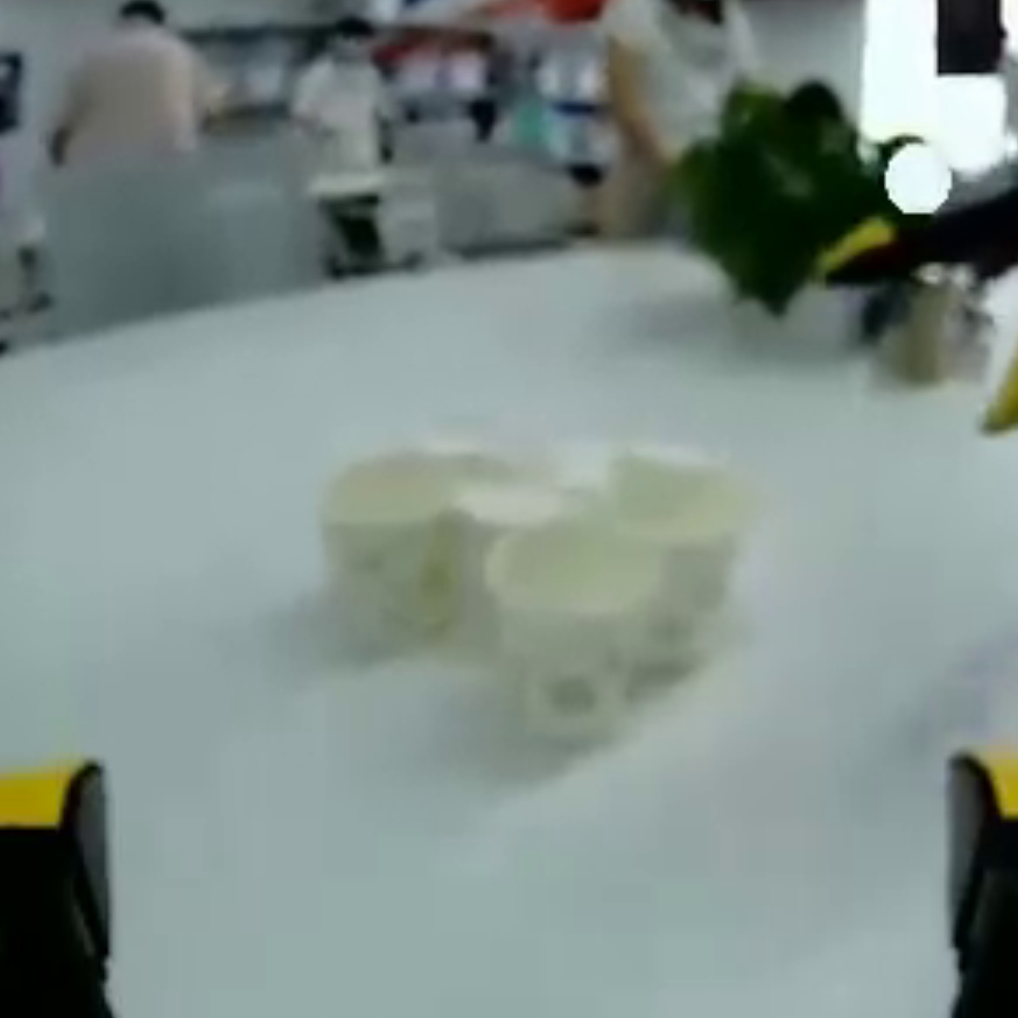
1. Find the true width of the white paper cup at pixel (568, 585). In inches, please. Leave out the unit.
2.3
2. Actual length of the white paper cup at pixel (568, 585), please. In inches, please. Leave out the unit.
3.8
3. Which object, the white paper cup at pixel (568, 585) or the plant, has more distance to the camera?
plant
